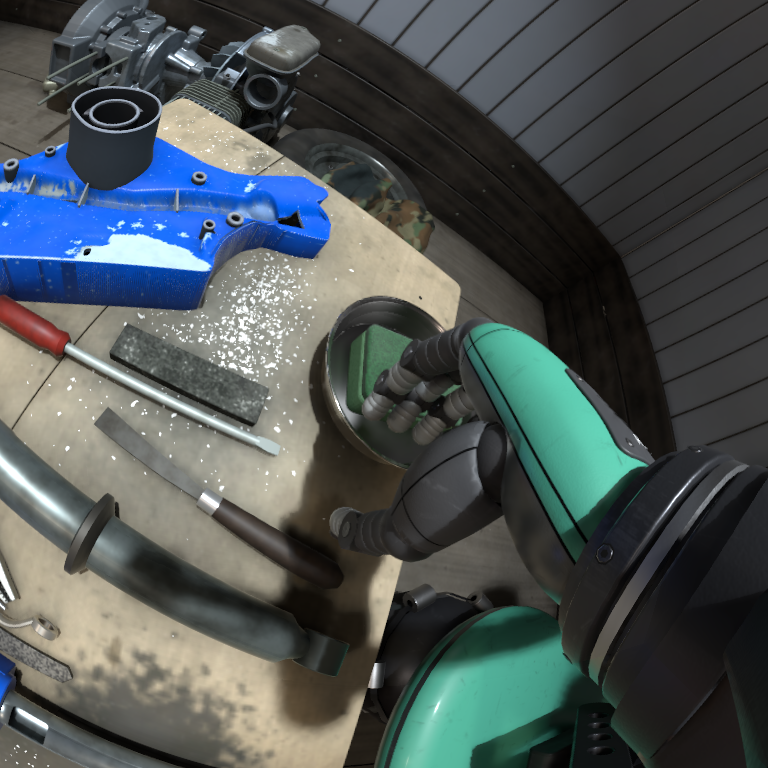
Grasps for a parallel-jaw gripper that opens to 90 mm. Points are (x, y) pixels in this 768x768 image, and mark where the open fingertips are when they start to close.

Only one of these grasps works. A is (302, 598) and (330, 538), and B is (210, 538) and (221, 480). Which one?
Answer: B

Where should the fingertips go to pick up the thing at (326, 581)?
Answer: [[206, 535], [235, 487]]

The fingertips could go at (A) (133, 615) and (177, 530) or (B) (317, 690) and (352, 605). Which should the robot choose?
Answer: A

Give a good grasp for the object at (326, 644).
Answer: [[194, 644], [228, 564]]

